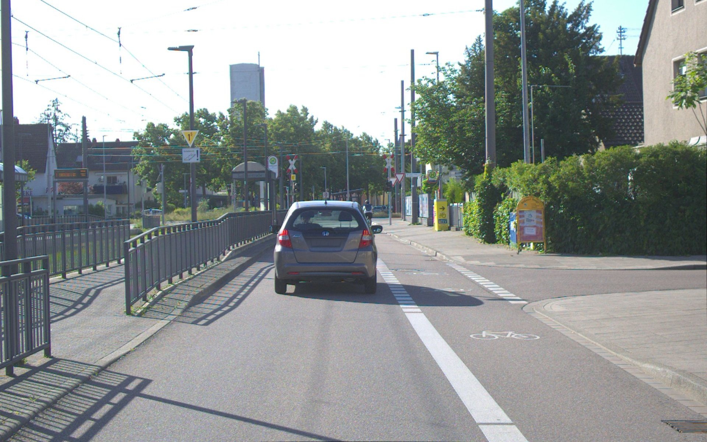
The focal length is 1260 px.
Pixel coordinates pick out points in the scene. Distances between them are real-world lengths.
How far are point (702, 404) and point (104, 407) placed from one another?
15.0ft

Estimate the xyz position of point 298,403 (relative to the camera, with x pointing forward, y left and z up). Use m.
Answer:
(9.63, 0.40, -1.41)

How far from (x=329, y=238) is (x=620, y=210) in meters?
13.3

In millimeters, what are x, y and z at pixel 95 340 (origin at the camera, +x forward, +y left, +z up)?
(13779, 2787, -1344)

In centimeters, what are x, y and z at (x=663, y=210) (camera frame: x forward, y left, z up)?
(3024, -750, 15)

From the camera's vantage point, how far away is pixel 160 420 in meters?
8.81

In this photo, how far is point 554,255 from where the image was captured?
31307 millimetres

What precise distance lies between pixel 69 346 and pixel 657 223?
20.0m

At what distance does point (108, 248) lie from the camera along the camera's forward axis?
992 inches

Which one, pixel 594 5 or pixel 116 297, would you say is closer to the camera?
pixel 116 297

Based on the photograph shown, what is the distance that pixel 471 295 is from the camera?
20285 mm

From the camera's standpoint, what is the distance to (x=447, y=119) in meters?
49.1

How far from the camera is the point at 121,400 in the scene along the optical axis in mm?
9682

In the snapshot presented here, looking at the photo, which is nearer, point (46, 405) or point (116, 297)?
point (46, 405)

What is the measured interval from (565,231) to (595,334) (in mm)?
18248

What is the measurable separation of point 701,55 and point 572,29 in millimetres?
15512

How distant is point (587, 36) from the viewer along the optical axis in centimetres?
4831

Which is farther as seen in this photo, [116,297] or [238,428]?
[116,297]

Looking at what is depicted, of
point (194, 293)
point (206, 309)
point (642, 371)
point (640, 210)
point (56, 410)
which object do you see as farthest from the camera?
point (640, 210)

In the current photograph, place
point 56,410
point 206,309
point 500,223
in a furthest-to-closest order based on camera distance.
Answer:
1. point 500,223
2. point 206,309
3. point 56,410

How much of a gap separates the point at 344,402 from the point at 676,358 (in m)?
3.90

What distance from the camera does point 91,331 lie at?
14.8 meters

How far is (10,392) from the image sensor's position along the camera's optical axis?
9860 millimetres
